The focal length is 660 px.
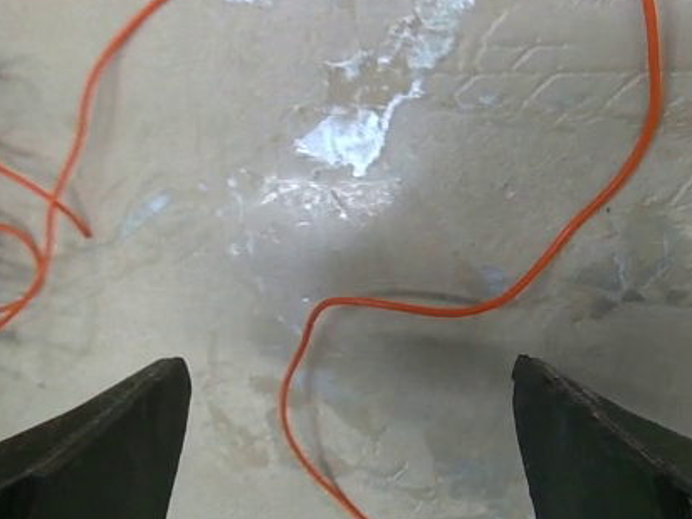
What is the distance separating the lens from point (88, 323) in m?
0.219

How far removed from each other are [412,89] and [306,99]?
0.027 metres

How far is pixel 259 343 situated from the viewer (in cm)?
19.1

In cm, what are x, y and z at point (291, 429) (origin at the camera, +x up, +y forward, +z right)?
(-5.1, 19.6, -1.6)

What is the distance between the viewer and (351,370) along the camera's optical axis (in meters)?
0.180

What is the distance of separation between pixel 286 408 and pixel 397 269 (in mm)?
59

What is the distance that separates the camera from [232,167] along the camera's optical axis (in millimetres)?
176

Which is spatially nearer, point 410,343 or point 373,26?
point 373,26

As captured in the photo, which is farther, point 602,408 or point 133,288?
point 133,288

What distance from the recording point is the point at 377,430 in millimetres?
183

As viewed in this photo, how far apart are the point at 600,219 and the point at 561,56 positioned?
0.035m

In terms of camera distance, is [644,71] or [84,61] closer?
[644,71]

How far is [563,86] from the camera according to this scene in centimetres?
13.6

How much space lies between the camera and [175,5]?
0.168 metres

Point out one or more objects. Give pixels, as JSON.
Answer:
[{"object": "loose strand", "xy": [654, 93]}]

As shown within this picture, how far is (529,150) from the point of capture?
0.143 metres

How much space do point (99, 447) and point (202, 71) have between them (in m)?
0.106

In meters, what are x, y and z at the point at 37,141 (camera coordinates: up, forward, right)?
(0.036, 0.202, -0.093)
